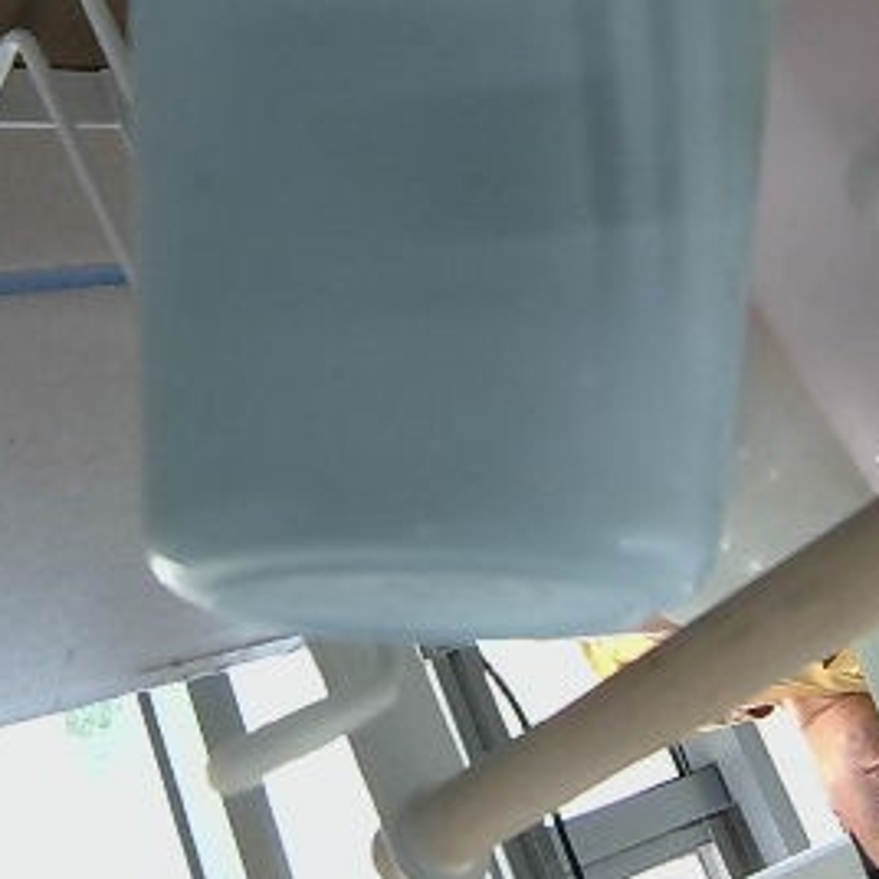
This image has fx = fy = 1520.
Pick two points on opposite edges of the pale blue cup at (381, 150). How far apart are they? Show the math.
Actual span ≈ 5.9 cm
Edges: (138, 145), (754, 159)
Span in pixels = √((754 − 138)² + (159 − 145)²) = 616 px
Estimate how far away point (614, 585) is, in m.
0.140
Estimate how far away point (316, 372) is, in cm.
13.0
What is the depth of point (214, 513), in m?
0.133
